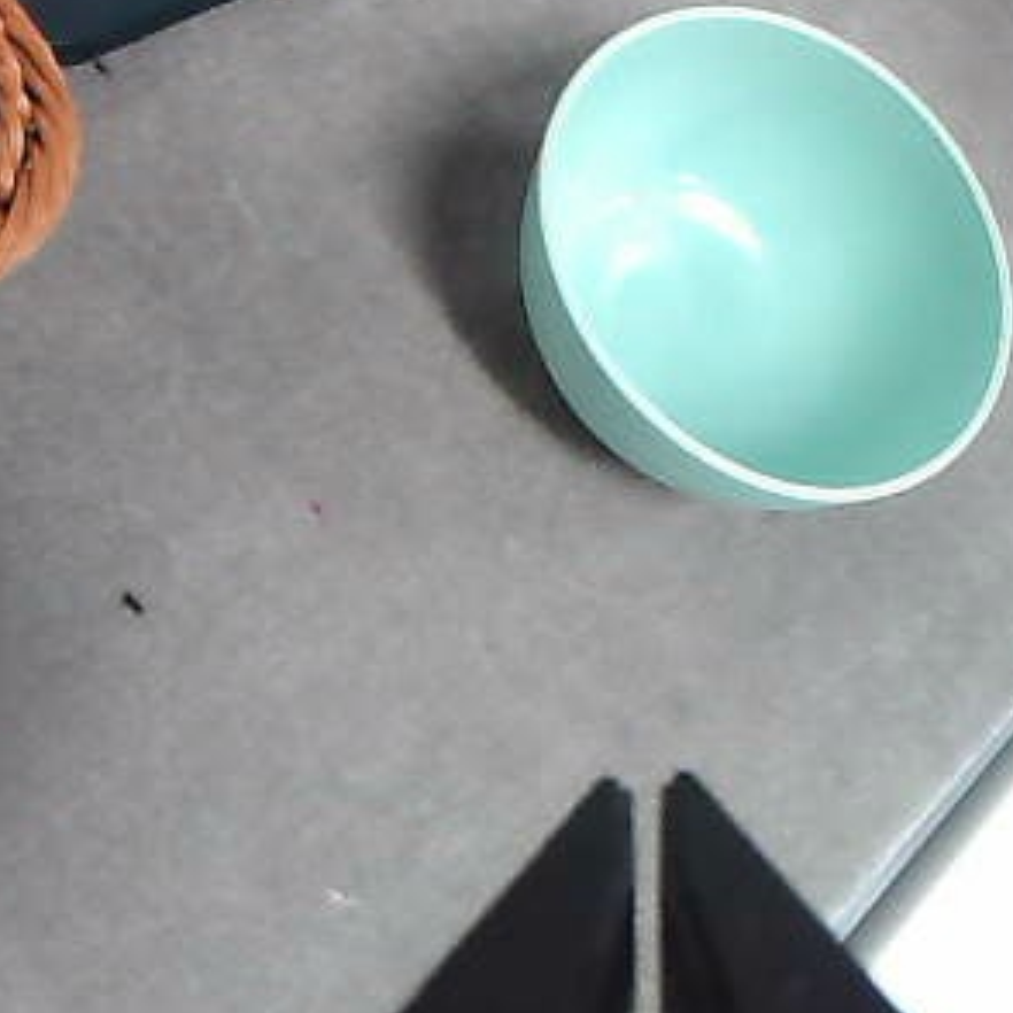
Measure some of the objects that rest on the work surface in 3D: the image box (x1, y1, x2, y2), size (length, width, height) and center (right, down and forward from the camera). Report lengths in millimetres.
mint green bowl: [520, 7, 1013, 506]; [120, 118, 52]; [56, -51, 370] mm

